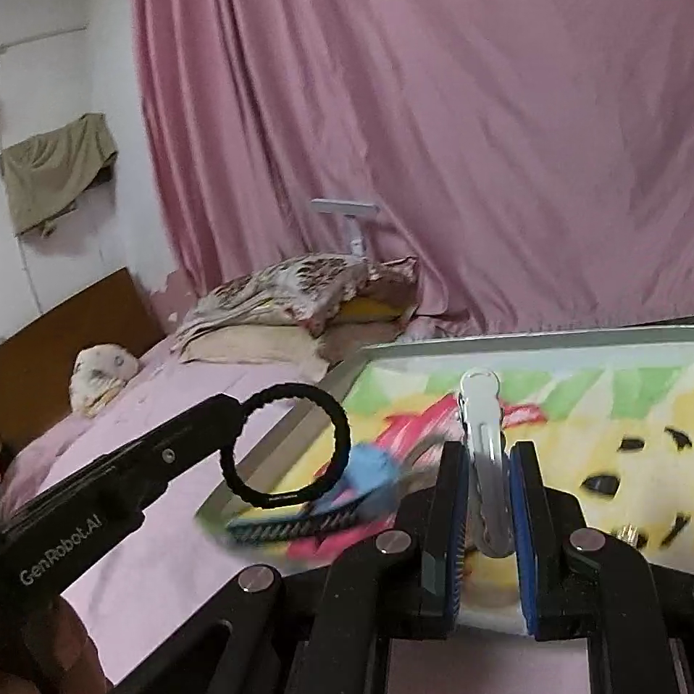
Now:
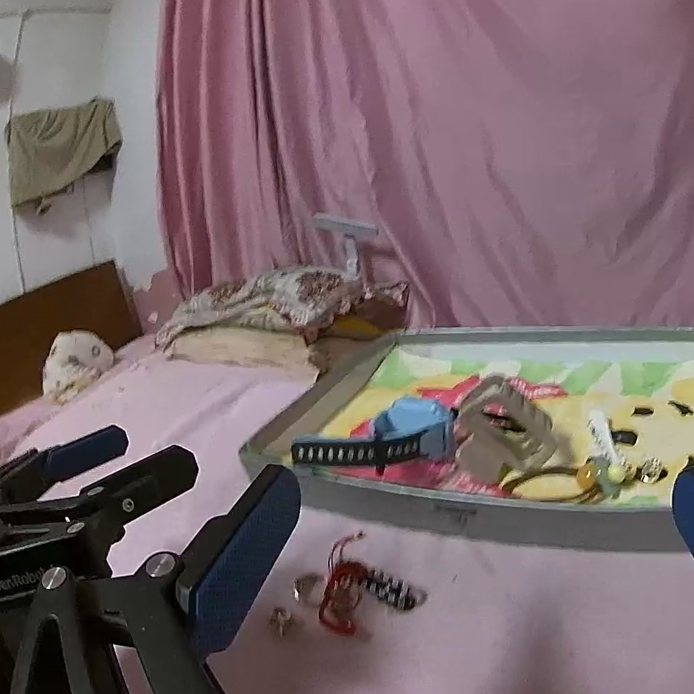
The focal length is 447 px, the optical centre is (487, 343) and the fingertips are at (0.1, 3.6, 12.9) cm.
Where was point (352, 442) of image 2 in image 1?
[285, 519]
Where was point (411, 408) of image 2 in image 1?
[362, 460]
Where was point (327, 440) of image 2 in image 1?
[254, 519]
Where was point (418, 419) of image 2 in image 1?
[367, 475]
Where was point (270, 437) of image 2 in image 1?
[225, 498]
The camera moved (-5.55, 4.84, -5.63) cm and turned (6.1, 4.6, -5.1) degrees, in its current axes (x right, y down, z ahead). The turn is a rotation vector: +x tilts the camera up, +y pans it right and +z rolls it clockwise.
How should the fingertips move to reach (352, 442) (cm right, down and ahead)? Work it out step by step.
Same point in image 1: (285, 519)
Lens distortion: too large to triangulate
Estimated depth ≈ 23.7 cm
Right of the camera ≈ -7.5 cm
Down from the camera ≈ 5.5 cm
From the fingertips = (right, down, depth) − fingertips = (-7.5, 5.5, 23.7) − (0.1, 3.6, 12.9) = (-7.6, 1.9, 10.8) cm
Is that point where the fingertips would close? no
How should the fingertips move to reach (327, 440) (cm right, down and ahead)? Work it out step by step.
Same point in image 1: (254, 519)
Lens distortion: too large to triangulate
Estimated depth ≈ 23.4 cm
Right of the camera ≈ -8.9 cm
Down from the camera ≈ 5.4 cm
From the fingertips = (right, down, depth) − fingertips = (-8.9, 5.4, 23.4) − (0.1, 3.6, 12.9) = (-9.0, 1.8, 10.5) cm
Is that point where the fingertips would close? no
